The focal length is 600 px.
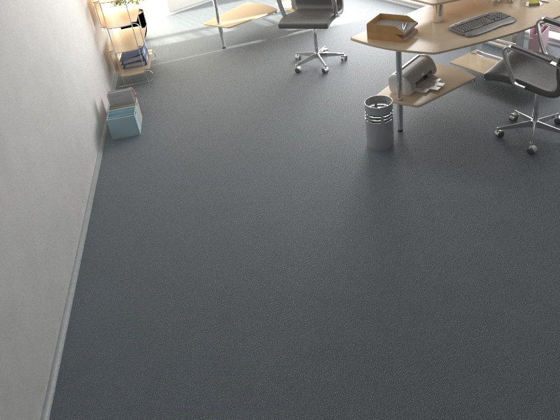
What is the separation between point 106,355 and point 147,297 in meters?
0.44

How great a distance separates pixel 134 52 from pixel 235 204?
2.87m

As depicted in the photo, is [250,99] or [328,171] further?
[250,99]

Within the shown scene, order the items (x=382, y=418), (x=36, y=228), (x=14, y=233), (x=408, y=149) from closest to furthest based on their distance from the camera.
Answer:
(x=382, y=418), (x=14, y=233), (x=36, y=228), (x=408, y=149)

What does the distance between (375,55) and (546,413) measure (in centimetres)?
416

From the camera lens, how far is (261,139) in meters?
4.93

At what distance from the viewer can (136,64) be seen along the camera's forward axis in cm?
624

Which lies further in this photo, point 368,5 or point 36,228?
point 368,5

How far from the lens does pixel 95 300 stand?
11.9 feet

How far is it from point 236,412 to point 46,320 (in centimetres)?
119

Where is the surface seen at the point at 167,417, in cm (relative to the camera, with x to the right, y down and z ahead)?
(-54, 100, 289)

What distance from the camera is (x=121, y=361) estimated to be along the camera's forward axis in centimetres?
322

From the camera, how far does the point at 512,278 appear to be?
10.9ft

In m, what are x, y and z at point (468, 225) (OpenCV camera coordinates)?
(1.18, 0.10, 3.71)

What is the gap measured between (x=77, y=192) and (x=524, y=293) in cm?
301

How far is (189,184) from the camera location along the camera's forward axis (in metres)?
4.53

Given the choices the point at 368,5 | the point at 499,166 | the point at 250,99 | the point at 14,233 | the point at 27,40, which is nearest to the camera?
the point at 14,233

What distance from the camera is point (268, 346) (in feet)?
10.4

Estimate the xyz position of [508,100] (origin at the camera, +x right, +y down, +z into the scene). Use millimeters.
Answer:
(1888, -904, 4895)

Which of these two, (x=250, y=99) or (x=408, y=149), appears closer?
(x=408, y=149)

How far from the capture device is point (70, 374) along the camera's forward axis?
3195mm

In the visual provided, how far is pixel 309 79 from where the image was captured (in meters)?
5.75

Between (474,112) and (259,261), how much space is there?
231 cm
